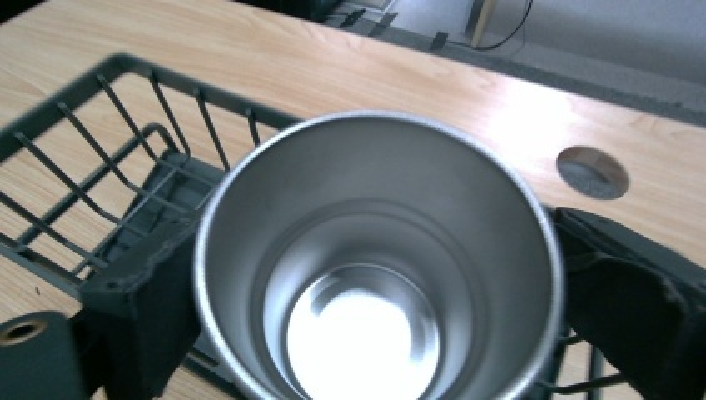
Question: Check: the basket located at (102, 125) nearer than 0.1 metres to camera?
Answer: no

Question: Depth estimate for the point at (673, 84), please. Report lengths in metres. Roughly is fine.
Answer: 1.38 metres

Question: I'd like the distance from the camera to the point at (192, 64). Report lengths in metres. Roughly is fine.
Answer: 0.33 metres

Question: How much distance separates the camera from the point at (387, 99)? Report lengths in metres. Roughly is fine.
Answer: 0.30 metres

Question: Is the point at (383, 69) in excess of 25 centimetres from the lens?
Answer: yes

